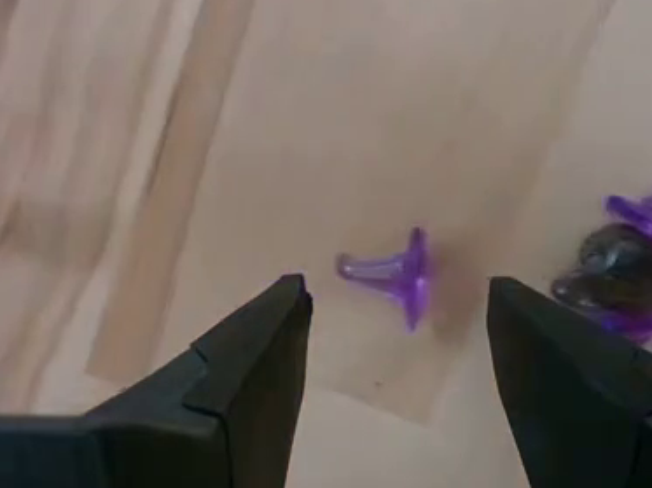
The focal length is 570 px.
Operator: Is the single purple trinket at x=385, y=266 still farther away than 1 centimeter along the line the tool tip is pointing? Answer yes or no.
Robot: yes
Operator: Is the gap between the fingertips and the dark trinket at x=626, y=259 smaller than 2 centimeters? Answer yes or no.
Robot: no
